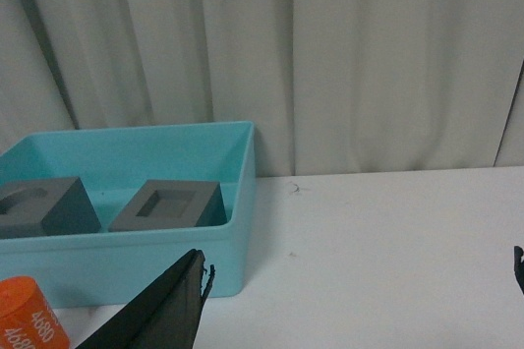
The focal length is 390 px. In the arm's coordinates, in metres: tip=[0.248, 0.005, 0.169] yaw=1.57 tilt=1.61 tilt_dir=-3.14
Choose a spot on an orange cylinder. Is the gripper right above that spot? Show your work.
Orange cylinder: at (33, 339)
Going straight down, the gripper lands: below the image
Error right in the image ≈ -0.255 m
Error up in the image ≈ 0.143 m
Image right, in the arm's axes = (cos(yaw), sin(yaw)) = (cos(1.57), sin(1.57)) = (0.001, 1.000)
Image up, in the arm's axes = (-sin(yaw), cos(yaw)) = (-1.000, 0.001)
Move = error right × image right + error up × image up = -0.255 × (0.001, 1.000) + 0.143 × (-1.000, 0.001) = (-0.143, -0.255) m
Goal = tip + move = (0.248, 0.005) + (-0.143, -0.255) = (0.105, -0.250) m
Distance to move = √((-0.143)² + (-0.255)²) = 0.292 m
Lined up (within 0.02 m)? 0.292 ≥ 0.02, so no
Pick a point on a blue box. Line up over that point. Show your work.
Blue box: at (103, 267)
Going straight down, the gripper lands: below the image
Error right in the image ≈ -0.220 m
Error up in the image ≈ 0.207 m
Image right, in the arm's axes = (cos(yaw), sin(yaw)) = (cos(1.57), sin(1.57)) = (0.001, 1.000)
Image up, in the arm's axes = (-sin(yaw), cos(yaw)) = (-1.000, 0.001)
Move = error right × image right + error up × image up = -0.220 × (0.001, 1.000) + 0.207 × (-1.000, 0.001) = (-0.207, -0.220) m
Goal = tip + move = (0.248, 0.005) + (-0.207, -0.220) = (0.041, -0.215) m
Distance to move = √((-0.207)² + (-0.220)²) = 0.302 m
Already lined up (within 0.02 m)? 0.302 ≥ 0.02, so no
